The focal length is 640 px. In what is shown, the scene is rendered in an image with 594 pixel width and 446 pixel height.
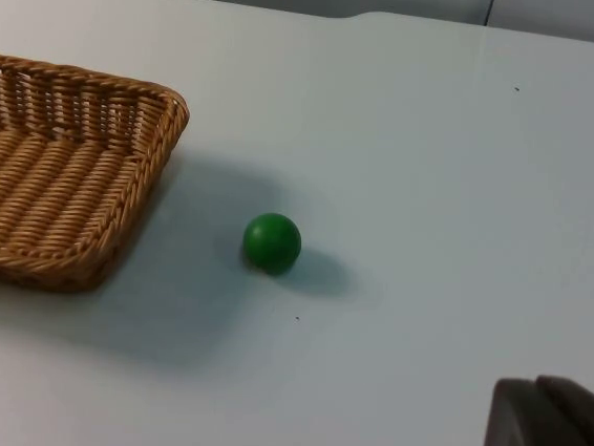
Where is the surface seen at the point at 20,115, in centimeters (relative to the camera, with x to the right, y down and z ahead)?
(-24.0, -9.3, 56.2)

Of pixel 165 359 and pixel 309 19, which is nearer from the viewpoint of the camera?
pixel 165 359

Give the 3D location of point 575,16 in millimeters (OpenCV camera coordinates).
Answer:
(321, -238, 758)

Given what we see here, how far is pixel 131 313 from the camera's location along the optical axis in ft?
1.517

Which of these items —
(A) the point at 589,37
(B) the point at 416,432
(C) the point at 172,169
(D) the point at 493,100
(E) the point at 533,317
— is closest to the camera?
(B) the point at 416,432

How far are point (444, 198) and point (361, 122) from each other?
0.398 ft

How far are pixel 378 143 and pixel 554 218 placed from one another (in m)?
0.170

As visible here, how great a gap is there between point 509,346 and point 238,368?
19.6 centimetres

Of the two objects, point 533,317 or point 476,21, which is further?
point 476,21

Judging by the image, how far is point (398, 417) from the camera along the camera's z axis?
0.421m

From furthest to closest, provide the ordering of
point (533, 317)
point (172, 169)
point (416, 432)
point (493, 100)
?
1. point (493, 100)
2. point (172, 169)
3. point (533, 317)
4. point (416, 432)

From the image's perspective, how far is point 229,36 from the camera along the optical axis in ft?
2.362

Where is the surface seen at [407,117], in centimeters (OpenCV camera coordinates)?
(10.9, -10.5, 64.0)

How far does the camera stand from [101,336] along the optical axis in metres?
0.447

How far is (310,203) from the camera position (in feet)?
1.805

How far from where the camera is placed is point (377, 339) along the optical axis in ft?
1.510

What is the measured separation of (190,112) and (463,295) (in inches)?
12.25

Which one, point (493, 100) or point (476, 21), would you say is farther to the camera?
point (476, 21)

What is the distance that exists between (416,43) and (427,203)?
0.254 meters

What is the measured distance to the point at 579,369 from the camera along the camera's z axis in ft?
1.491

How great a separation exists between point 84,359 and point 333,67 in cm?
40.8

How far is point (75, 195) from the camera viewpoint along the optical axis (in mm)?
520

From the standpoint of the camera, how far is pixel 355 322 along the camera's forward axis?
1.538 feet
